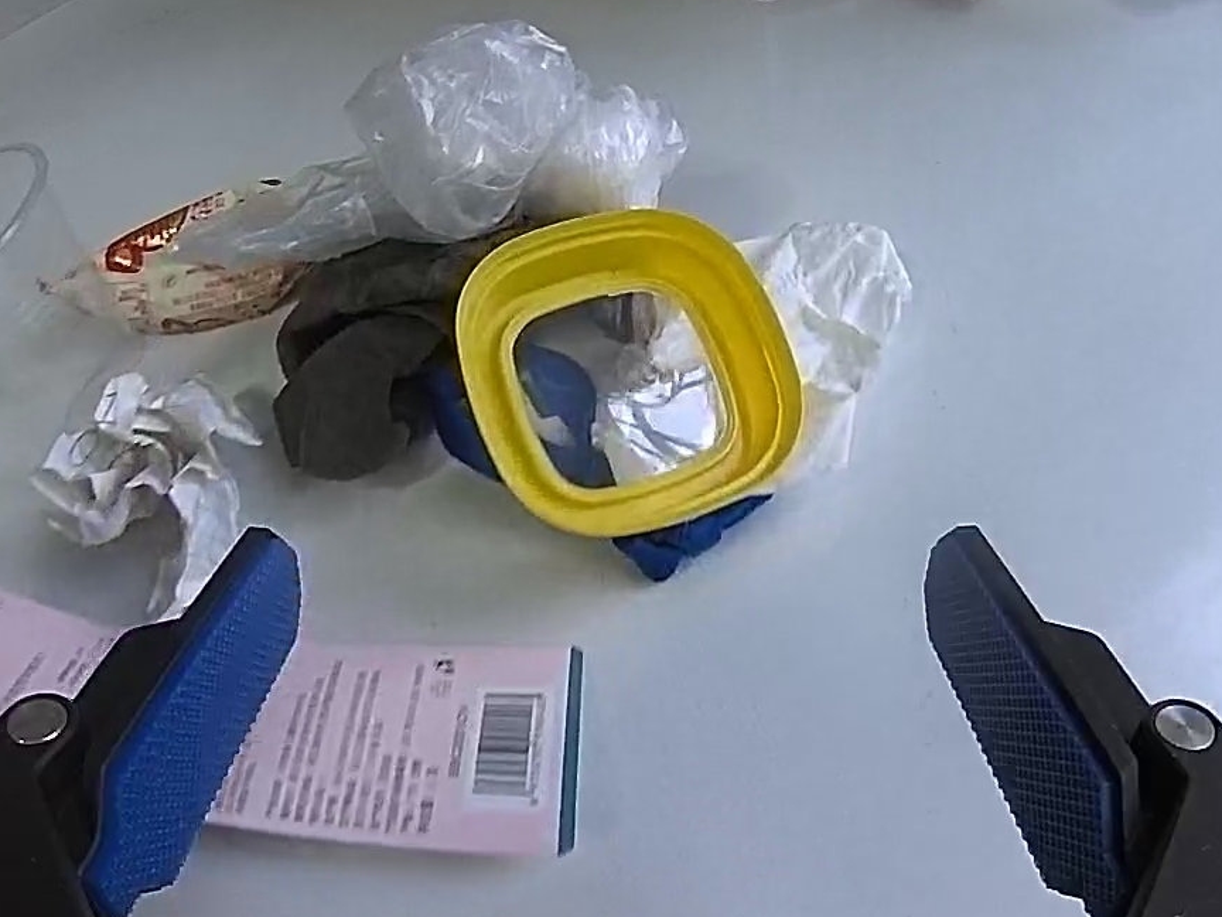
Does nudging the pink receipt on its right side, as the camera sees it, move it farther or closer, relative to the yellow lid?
farther
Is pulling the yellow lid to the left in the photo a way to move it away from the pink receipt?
no
